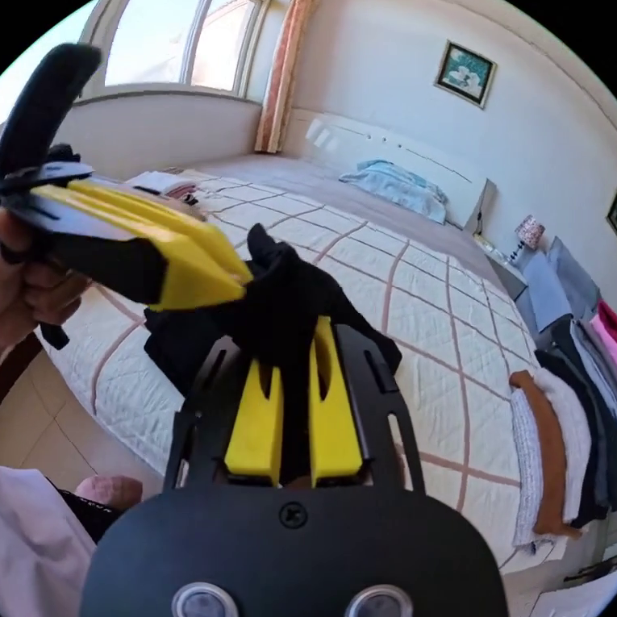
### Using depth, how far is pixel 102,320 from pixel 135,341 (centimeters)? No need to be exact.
roughly 10 centimeters

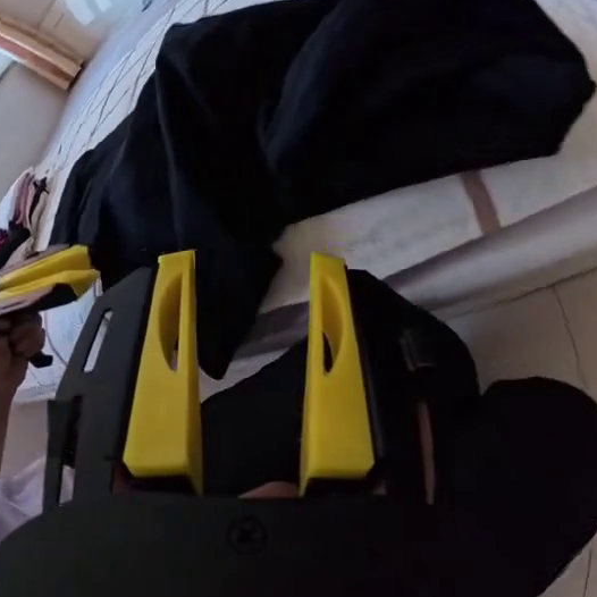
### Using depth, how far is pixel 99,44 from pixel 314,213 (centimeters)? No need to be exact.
roughly 266 centimeters

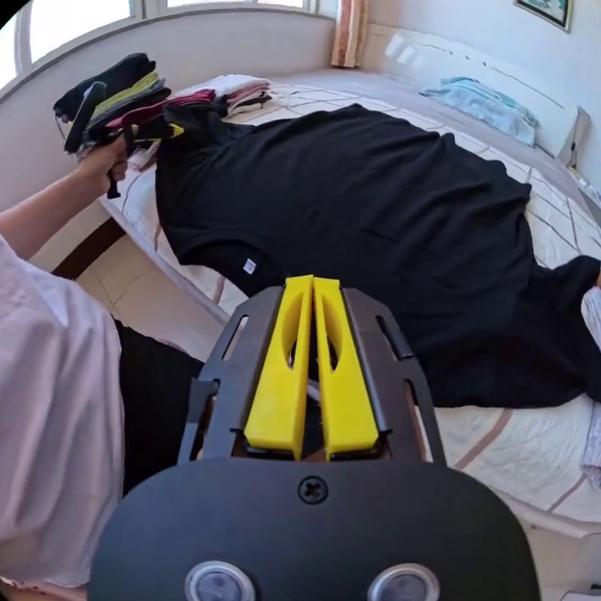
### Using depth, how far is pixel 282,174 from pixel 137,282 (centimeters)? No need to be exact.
roughly 114 centimeters

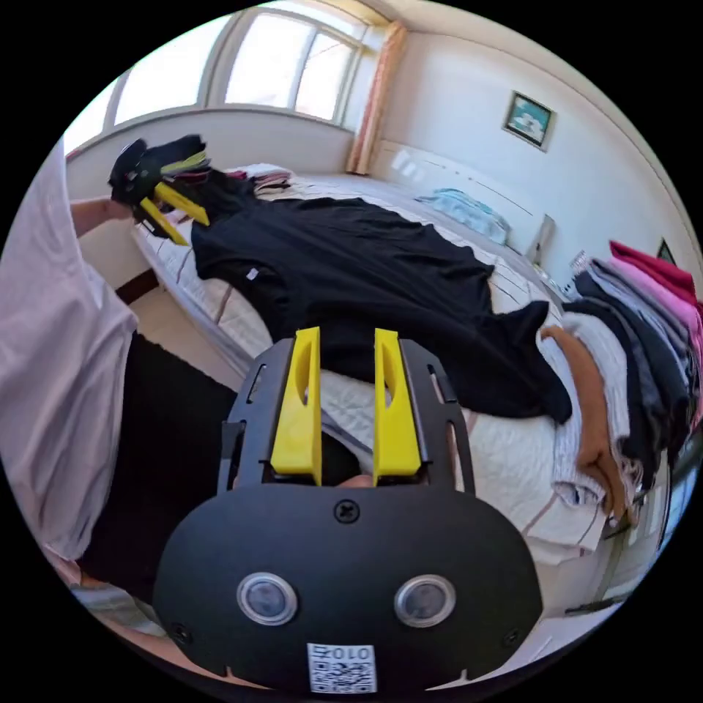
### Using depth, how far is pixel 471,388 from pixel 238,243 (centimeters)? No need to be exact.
roughly 49 centimeters

